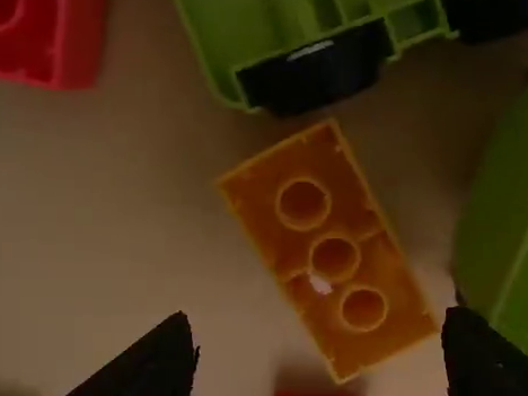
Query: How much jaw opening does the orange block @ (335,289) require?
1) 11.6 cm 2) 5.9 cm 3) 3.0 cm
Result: 3
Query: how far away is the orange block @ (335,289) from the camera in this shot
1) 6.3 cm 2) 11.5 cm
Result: 2
